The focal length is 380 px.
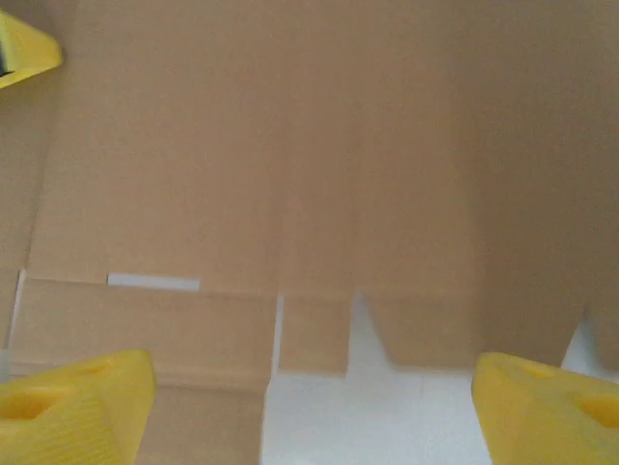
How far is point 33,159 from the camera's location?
0.245 m

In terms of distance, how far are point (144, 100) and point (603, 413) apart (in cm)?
27.3

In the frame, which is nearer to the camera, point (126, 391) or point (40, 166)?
point (126, 391)

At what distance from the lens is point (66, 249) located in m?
0.239

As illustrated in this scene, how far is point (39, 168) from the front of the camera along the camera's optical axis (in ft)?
0.801

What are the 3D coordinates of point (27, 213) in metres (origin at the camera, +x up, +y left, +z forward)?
(0.012, 0.179, 0.241)

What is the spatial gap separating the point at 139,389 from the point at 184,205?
17.0 cm

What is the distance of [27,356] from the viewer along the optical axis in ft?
0.746

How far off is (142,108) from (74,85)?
0.158ft

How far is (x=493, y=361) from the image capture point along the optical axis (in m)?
0.085

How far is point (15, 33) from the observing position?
0.223 metres

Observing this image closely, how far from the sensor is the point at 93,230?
0.241 metres

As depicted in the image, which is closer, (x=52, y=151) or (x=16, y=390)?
(x=16, y=390)

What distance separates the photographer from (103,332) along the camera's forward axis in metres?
0.233

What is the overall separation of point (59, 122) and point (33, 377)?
0.228 m

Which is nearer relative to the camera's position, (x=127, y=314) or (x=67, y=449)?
(x=67, y=449)

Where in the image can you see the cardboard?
(291,145)

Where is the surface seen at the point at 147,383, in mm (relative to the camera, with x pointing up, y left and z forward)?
(-37, 39, 92)
